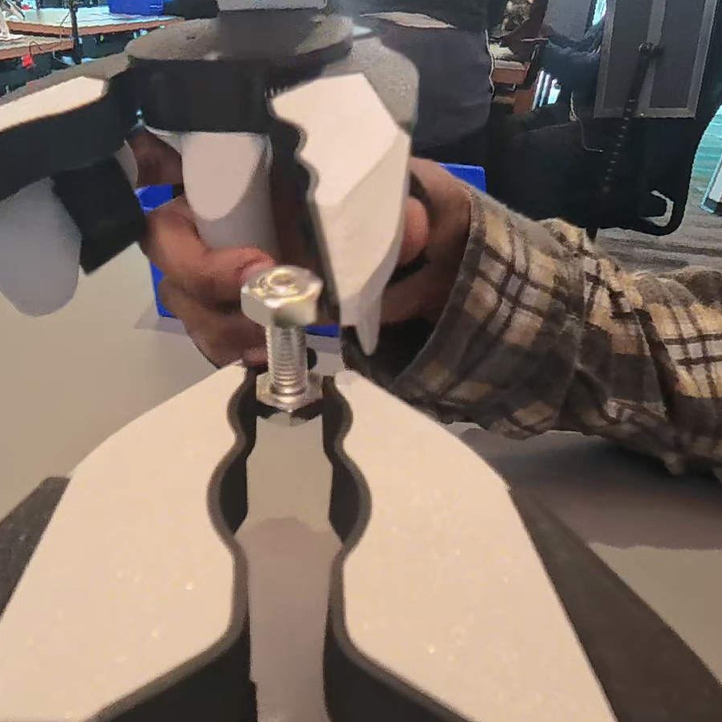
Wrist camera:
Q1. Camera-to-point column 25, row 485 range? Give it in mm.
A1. 331 mm

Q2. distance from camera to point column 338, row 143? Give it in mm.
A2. 150 mm

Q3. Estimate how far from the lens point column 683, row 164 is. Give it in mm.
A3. 2118 mm

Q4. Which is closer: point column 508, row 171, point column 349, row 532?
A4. Point column 349, row 532

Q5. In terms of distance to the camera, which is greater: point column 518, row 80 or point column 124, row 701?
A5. Point column 518, row 80

